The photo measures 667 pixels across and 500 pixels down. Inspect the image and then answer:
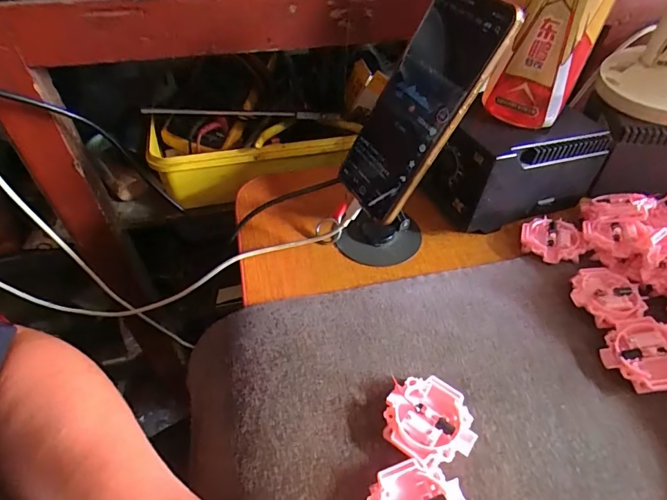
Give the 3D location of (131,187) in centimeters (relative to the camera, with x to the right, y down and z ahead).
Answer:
(-23.8, -7.4, 49.8)

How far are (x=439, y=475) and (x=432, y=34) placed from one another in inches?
13.19

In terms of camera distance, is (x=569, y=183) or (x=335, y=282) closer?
(x=335, y=282)

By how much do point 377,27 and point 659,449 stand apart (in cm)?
39.7

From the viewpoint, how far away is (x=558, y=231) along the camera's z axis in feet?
1.271

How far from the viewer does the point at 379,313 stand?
335 millimetres

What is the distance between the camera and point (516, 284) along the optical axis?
35.8 cm

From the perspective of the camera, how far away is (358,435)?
0.269 metres

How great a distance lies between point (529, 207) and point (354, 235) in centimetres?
16.9

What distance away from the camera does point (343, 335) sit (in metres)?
0.318

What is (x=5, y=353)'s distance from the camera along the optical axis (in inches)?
11.32

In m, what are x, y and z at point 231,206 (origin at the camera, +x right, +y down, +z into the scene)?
(-0.126, -0.054, 0.520)

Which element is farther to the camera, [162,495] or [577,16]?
[577,16]

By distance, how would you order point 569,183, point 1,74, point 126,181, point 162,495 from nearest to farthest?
1. point 162,495
2. point 1,74
3. point 569,183
4. point 126,181

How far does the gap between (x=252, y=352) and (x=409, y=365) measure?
114 millimetres

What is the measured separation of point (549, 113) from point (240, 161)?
31.2cm

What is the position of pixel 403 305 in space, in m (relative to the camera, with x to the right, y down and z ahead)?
(0.056, 0.045, 0.340)

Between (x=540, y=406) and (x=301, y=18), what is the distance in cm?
36.4

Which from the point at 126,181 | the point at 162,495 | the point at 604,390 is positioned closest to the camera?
the point at 162,495

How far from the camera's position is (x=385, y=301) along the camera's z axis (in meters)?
0.343

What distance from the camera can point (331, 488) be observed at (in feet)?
0.810

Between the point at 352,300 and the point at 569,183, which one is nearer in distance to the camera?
the point at 352,300

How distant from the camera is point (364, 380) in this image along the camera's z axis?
294 mm
